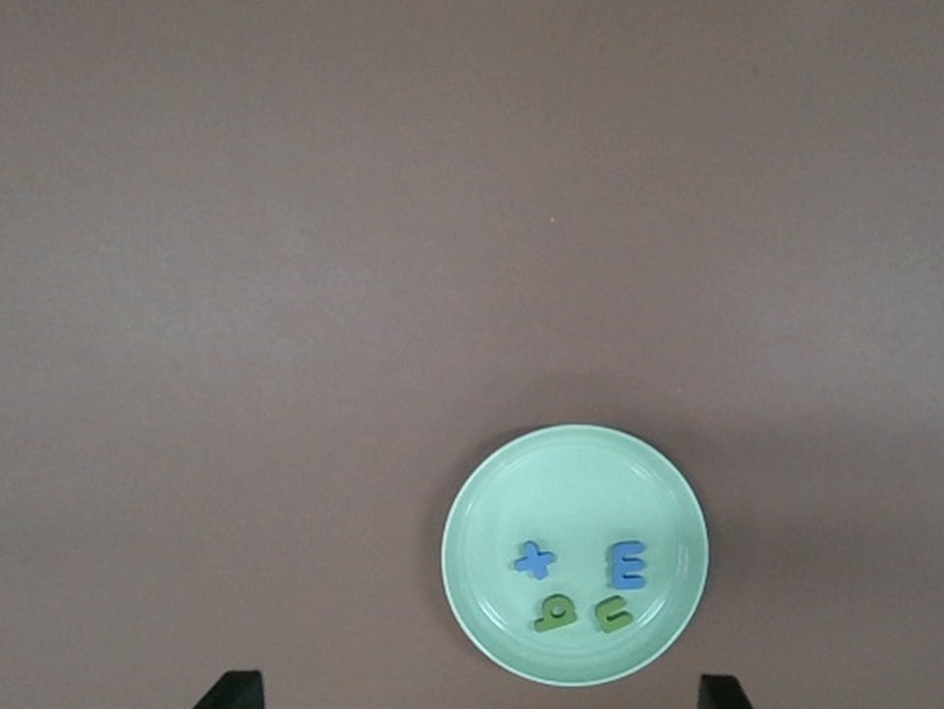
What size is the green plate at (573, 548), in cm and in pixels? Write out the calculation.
True size ≈ 19.9 cm
Edge pixels: (442, 555), (706, 555)
Size in the image = 706 - 442 = 264 px
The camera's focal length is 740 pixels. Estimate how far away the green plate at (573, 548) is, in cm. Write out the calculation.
Distance = focal length * true size / size in the image = 740 * 19.9 / 264 = 55.8 cm
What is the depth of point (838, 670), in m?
0.597
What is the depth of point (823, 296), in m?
0.566
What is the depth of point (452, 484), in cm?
56.3
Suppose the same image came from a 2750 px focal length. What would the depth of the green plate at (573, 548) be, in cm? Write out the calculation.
Distance = focal length * true size / size in the image = 2750 * 19.9 / 264 = 207.3 cm
